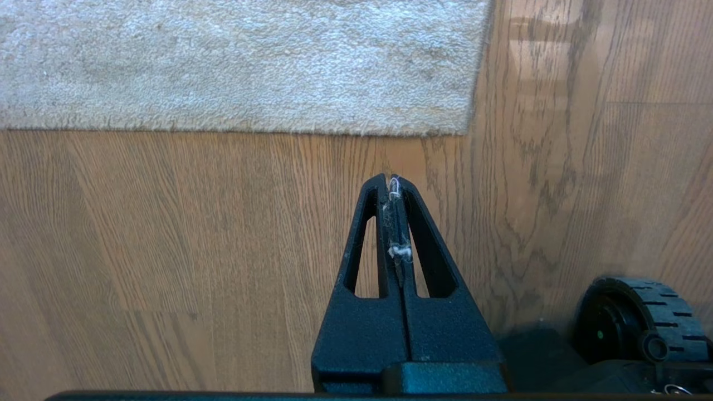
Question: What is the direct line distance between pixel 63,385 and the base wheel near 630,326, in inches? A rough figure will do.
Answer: Somewhere around 36 in.

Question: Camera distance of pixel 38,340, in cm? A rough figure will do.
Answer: The camera is 62 cm from pixel 38,340.

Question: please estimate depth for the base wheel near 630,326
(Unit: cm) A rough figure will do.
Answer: The base wheel near 630,326 sits about 42 cm away.

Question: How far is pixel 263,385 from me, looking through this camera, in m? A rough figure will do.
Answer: Depth: 0.62 m.

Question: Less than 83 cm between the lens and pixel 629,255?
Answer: yes

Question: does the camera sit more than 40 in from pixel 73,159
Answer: no

